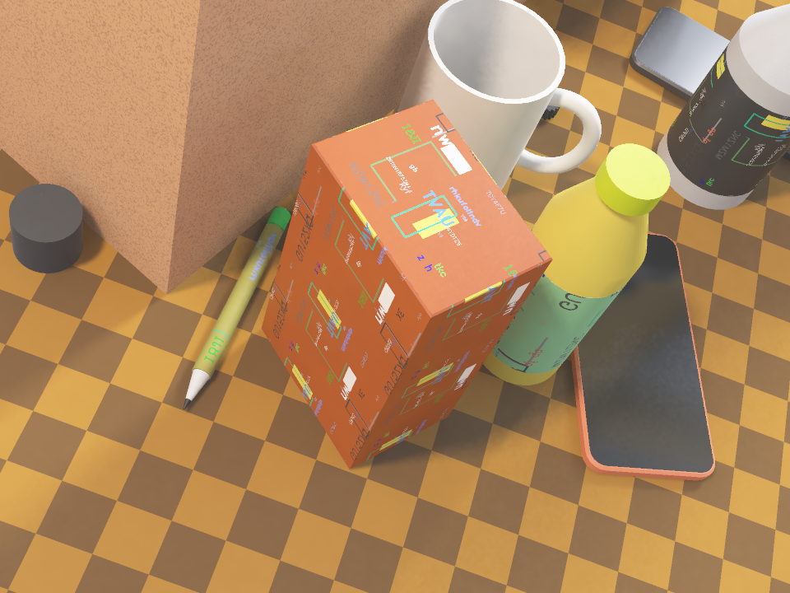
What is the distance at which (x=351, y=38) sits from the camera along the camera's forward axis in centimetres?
54.8

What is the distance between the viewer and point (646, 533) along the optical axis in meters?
0.58

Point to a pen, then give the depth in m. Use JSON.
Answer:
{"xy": [237, 302], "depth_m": 0.580}

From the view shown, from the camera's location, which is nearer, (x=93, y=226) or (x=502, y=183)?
(x=93, y=226)

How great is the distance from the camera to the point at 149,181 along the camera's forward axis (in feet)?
1.70

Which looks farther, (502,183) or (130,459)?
(502,183)

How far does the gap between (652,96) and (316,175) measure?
1.182 feet

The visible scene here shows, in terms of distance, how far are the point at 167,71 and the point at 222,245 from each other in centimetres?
16.7

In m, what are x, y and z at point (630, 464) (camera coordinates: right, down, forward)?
(0.125, 0.090, 0.589)

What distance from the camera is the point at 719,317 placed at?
663mm

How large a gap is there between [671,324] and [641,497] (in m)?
0.11

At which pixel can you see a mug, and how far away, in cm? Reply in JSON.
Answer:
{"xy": [499, 67], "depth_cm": 65.3}

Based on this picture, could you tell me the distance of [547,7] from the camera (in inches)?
30.03

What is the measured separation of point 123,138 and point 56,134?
2.43 inches

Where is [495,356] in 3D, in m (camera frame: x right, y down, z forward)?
(0.054, 0.032, 0.594)

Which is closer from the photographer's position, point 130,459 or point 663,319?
point 130,459

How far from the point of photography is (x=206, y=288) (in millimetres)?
592

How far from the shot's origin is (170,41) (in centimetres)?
43.2

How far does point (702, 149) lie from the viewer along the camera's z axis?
0.67m
